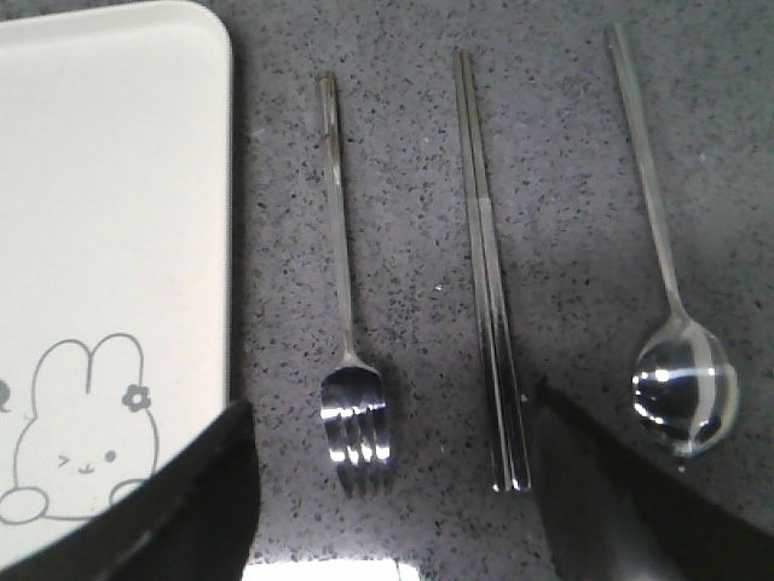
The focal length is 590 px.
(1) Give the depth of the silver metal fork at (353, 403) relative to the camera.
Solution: ~0.224 m.
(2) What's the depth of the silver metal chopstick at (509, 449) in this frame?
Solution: ~0.223 m.
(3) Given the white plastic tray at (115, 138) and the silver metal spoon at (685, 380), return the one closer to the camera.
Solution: The silver metal spoon.
